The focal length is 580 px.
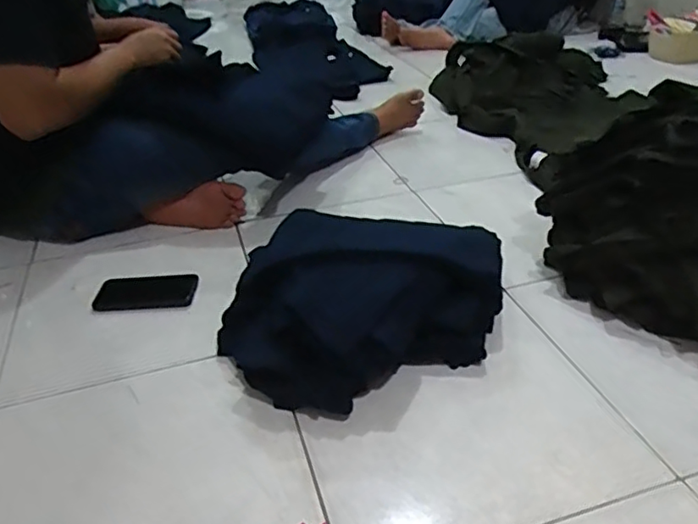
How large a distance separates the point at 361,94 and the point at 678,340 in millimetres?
1261

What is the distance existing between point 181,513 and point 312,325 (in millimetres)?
259

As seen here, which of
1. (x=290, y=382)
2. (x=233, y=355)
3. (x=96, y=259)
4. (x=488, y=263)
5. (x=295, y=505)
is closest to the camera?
(x=295, y=505)

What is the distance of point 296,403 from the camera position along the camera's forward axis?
0.770m

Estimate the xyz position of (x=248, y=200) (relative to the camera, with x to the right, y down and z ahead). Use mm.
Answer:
(-223, -137, 1300)

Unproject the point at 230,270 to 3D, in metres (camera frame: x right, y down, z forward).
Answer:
(-0.203, 0.014, 1.002)

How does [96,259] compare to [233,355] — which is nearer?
[233,355]

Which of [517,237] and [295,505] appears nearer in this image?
[295,505]

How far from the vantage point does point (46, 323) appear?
0.930m

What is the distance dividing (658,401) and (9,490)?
80.9 centimetres

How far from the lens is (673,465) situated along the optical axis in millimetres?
681

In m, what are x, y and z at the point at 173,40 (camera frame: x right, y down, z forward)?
(-0.353, -0.445, 1.176)

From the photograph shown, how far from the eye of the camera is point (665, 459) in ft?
2.260

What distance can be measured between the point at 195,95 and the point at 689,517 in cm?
94.8

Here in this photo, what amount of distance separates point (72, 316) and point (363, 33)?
2024mm

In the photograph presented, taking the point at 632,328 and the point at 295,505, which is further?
the point at 632,328

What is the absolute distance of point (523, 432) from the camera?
2.405 feet

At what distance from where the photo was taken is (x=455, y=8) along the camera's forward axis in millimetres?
2293

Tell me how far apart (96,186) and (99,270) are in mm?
195

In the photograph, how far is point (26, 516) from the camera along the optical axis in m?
0.653

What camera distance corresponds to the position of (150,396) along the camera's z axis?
2.692 ft

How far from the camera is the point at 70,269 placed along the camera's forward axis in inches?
41.78

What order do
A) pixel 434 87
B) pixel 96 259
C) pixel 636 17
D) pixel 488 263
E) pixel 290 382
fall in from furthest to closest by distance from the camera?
pixel 636 17, pixel 434 87, pixel 96 259, pixel 488 263, pixel 290 382
